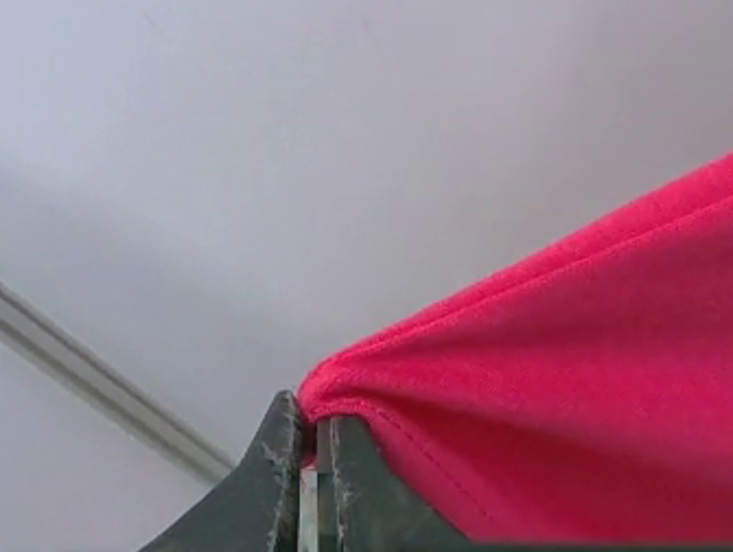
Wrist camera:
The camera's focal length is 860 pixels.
**Compute the depth of the red cloth at pixel (729, 347) in camera coordinates. Answer in millimeters.**
189 mm

**Find the depth of point (344, 226). Answer in millimeters.**
747 mm

**Along the viewing direction, how far away is point (182, 104)? Answer in millimeters.**
650 mm

